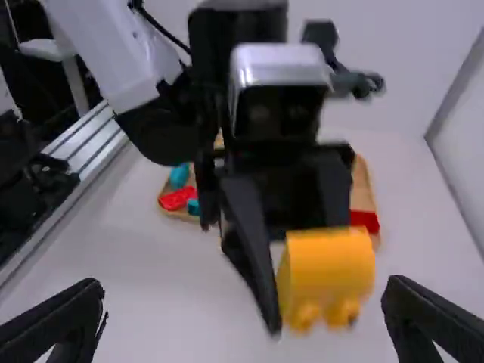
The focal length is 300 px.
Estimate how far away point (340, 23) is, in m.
0.62
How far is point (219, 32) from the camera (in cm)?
19.8
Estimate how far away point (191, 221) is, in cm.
49.6
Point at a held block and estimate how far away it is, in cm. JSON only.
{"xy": [329, 273], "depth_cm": 10.6}
